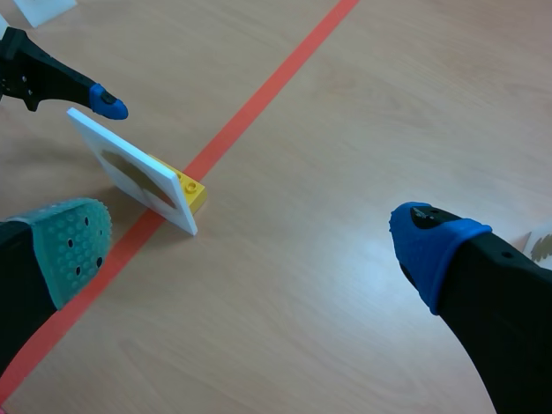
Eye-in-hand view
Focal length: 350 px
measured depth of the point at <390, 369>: 10.5 in
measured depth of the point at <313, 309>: 11.2 in
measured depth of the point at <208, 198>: 12.8 in
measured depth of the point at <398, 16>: 17.2 in
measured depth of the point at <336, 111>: 14.6 in
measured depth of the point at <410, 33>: 16.7 in
